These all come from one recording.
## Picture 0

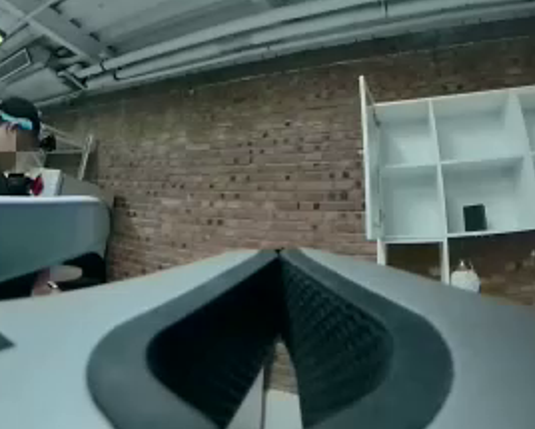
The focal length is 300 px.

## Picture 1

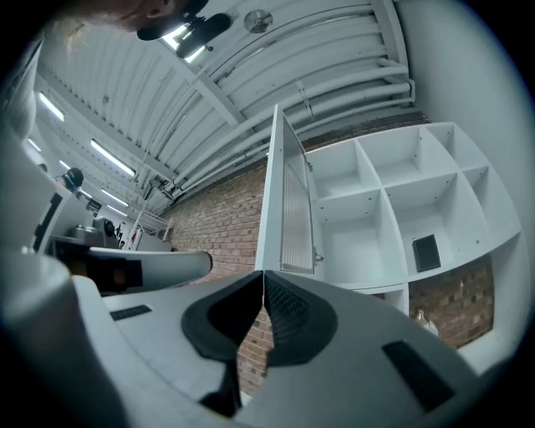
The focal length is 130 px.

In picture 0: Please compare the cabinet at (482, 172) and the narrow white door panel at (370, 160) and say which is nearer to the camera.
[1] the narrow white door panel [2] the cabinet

1

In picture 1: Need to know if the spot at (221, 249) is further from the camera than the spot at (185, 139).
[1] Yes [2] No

2

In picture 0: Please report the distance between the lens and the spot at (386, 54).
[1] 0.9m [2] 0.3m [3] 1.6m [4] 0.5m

3

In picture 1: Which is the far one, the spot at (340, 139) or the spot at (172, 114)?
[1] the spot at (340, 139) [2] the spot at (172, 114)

2

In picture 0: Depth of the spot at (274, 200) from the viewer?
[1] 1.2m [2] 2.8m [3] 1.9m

3

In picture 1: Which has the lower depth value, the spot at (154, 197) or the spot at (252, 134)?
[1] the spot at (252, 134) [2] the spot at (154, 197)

1

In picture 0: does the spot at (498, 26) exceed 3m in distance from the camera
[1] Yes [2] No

2

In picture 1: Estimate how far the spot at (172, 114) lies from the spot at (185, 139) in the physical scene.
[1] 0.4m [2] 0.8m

1

